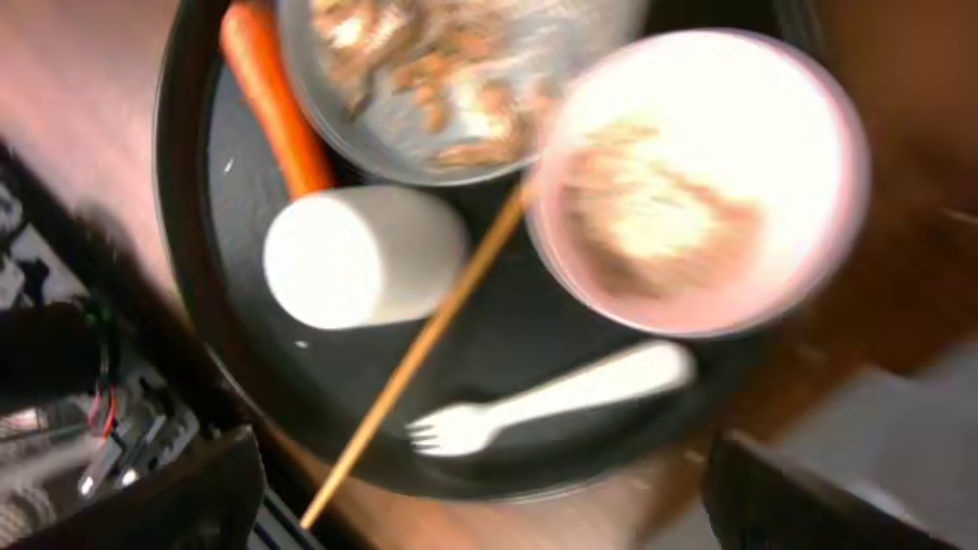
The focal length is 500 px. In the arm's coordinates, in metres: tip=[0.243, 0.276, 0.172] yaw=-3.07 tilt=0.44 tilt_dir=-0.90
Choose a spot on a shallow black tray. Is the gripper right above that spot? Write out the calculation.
Shallow black tray: at (310, 373)
Spot straight below the gripper: (572, 317)
Error right in the image ≈ -0.165 m
Error up in the image ≈ -0.044 m
Image right, in the arm's axes = (cos(yaw), sin(yaw)) = (cos(-3.07), sin(-3.07)) = (-0.997, -0.072)
Image up, in the arm's axes = (-sin(yaw), cos(yaw)) = (0.072, -0.997)
Move = error right × image right + error up × image up = -0.165 × (-0.997, -0.072) + (-0.044) × (0.072, -0.997) = (0.161, 0.056) m
New position = tip + move = (0.243, 0.276) + (0.161, 0.056) = (0.404, 0.332) m
Length of the move = √(0.161² + 0.056²) = 0.170 m
Lined up (within 0.02 m)? 0.170 ≥ 0.02, so no
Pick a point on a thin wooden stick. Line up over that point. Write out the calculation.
Thin wooden stick: at (511, 214)
Spot straight below the gripper: (572, 317)
Error right in the image ≈ -0.034 m
Error up in the image ≈ 0.056 m
Image right, in the arm's axes = (cos(yaw), sin(yaw)) = (cos(-3.07), sin(-3.07)) = (-0.997, -0.072)
Image up, in the arm's axes = (-sin(yaw), cos(yaw)) = (0.072, -0.997)
Move = error right × image right + error up × image up = -0.034 × (-0.997, -0.072) + 0.056 × (0.072, -0.997) = (0.038, -0.053) m
New position = tip + move = (0.243, 0.276) + (0.038, -0.053) = (0.281, 0.223) m
Length of the move = √(0.038² + (-0.053)²) = 0.065 m
Lined up before the move (within 0.02 m)? 0.065 ≥ 0.02, so no
